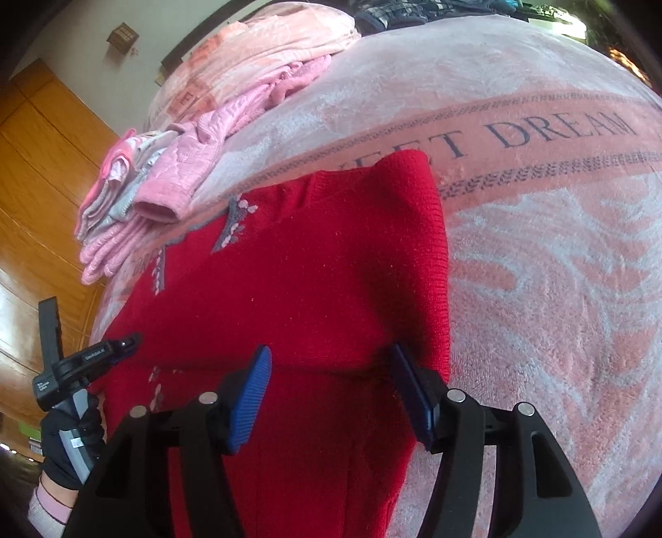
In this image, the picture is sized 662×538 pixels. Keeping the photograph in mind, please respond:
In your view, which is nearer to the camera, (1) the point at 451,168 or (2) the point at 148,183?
(1) the point at 451,168

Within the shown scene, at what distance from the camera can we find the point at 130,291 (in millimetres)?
372

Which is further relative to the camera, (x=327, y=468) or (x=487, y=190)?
(x=487, y=190)

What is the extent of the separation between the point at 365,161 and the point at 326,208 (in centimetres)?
7.1

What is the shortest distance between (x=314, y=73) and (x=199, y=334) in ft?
1.867

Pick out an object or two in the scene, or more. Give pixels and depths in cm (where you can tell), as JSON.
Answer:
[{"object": "wooden wardrobe", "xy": [37, 165]}, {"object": "sweater", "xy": [323, 289], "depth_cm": 14.4}]

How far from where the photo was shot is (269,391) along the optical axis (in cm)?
13.9

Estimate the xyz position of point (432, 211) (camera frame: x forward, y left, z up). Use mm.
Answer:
(128, -55, 39)

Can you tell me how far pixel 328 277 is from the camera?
0.478 ft

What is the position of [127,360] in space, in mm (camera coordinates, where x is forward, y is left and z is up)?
(244, 270, -102)

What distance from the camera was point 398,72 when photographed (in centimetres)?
28.4

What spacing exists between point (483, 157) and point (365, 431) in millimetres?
192

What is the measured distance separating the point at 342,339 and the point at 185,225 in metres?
0.331

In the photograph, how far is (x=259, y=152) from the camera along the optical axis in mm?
333

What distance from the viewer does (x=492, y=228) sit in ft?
0.400

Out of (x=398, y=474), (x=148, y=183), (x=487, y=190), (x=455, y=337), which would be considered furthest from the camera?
(x=148, y=183)

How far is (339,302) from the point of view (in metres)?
0.137

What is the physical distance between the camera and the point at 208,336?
176mm
